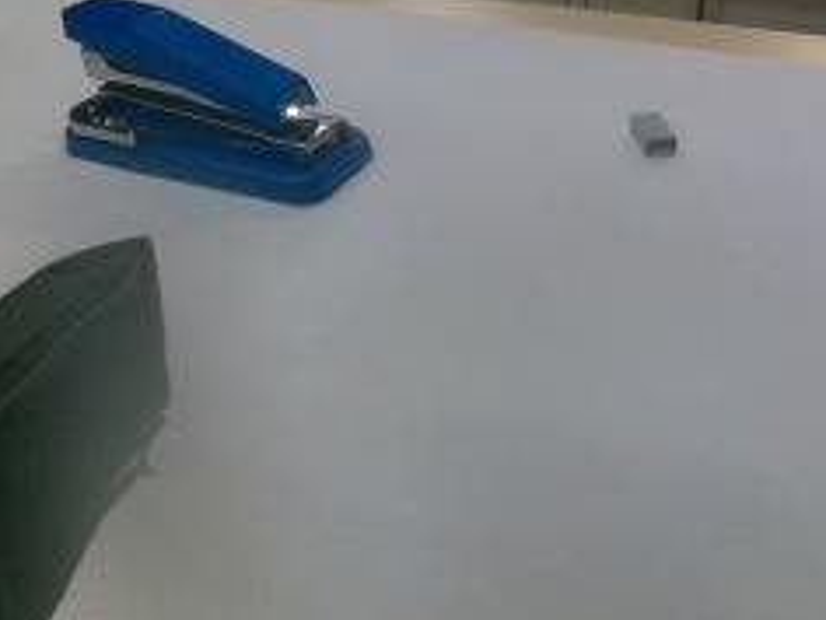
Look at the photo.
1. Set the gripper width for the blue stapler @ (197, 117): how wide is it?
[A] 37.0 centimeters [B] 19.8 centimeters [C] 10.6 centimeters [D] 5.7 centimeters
D
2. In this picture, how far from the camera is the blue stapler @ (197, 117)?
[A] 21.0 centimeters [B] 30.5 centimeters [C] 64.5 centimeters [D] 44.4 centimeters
B
